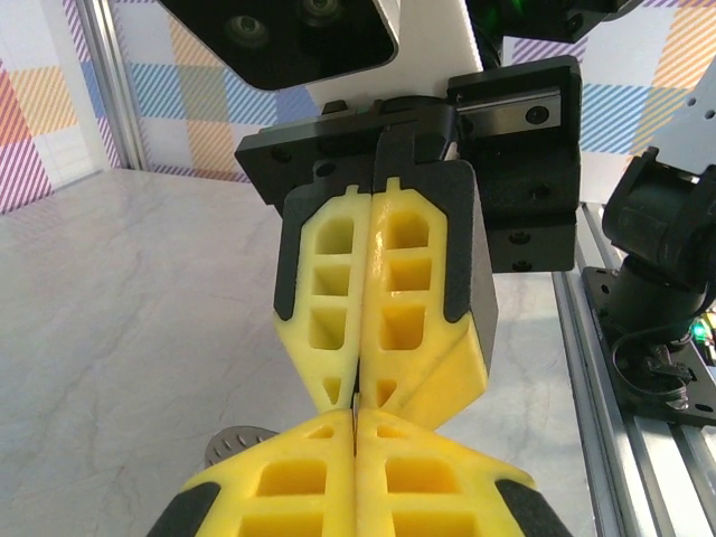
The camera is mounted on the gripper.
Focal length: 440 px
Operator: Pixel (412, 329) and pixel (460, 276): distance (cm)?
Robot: 1.7 centimeters
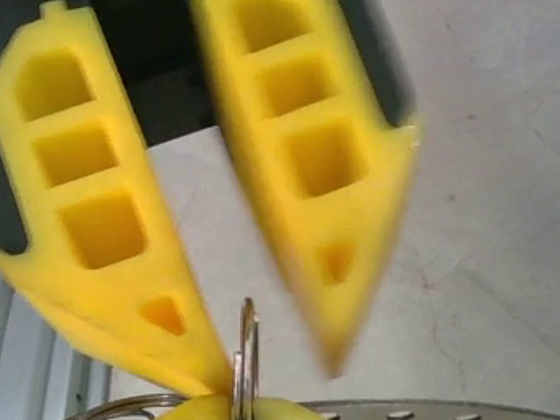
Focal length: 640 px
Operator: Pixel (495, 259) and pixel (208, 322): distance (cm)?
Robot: 23.9 centimeters
